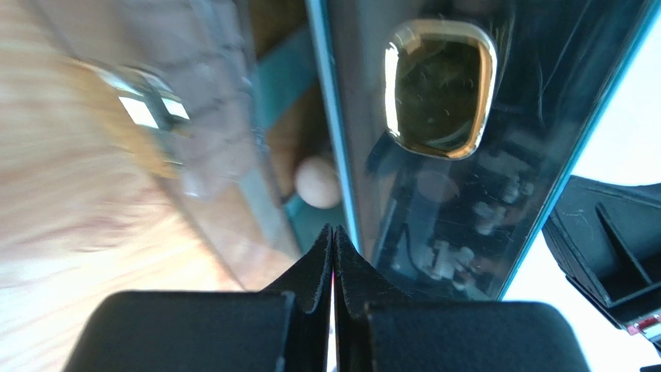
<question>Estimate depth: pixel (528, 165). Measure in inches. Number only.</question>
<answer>4.2</answer>
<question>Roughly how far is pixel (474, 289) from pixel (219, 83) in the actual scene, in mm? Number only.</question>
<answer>165</answer>
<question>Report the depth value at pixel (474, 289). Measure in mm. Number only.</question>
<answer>164</answer>
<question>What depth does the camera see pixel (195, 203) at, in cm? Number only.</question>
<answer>18.6</answer>
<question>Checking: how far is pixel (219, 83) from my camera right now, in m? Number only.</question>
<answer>0.174</answer>
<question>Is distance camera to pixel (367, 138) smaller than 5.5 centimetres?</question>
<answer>No.</answer>
